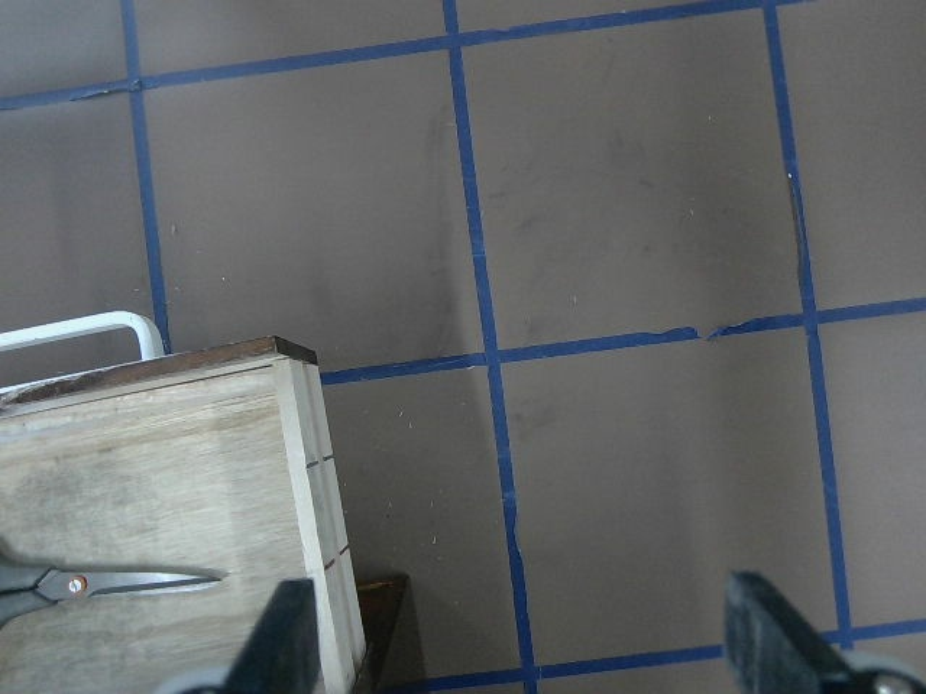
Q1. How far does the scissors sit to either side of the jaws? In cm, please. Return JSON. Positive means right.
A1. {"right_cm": -26.3}

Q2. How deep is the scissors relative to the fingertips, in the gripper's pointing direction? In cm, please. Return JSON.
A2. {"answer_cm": 21.0}

